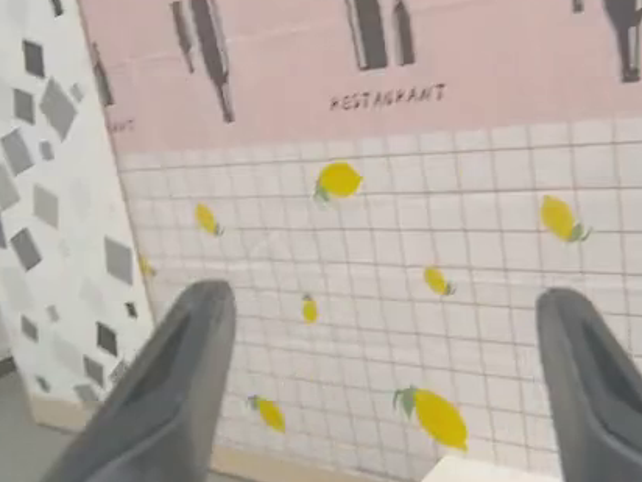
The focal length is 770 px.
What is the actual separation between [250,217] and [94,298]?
1.501ft

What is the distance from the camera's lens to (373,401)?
109.7 cm

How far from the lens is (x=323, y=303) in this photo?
1099mm

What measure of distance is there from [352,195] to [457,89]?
0.694ft

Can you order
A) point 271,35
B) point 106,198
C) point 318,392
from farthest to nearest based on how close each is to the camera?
1. point 106,198
2. point 318,392
3. point 271,35

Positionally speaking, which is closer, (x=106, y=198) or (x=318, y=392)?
(x=318, y=392)

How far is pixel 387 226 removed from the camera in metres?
0.99

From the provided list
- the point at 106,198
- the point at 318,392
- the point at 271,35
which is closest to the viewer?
the point at 271,35

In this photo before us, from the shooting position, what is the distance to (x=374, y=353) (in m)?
1.07

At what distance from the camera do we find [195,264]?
1.24 metres

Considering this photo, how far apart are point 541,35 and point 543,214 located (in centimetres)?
19.6

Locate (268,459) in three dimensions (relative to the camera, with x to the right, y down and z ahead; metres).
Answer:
(-0.083, 0.362, 1.277)

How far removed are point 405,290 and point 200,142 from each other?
1.266 ft

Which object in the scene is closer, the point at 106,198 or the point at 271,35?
the point at 271,35

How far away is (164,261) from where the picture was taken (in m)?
1.28

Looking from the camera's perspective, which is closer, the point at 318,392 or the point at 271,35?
the point at 271,35

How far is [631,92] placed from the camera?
2.468 feet

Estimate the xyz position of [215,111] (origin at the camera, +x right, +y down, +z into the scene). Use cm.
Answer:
(-14.8, -18.5, 110.8)

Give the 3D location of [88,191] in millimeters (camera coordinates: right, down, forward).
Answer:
(-399, -85, 1346)

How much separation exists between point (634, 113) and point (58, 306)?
115.0cm

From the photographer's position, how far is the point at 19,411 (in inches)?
72.54

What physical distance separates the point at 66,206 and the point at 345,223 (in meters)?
0.61

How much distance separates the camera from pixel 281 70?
101.4 centimetres
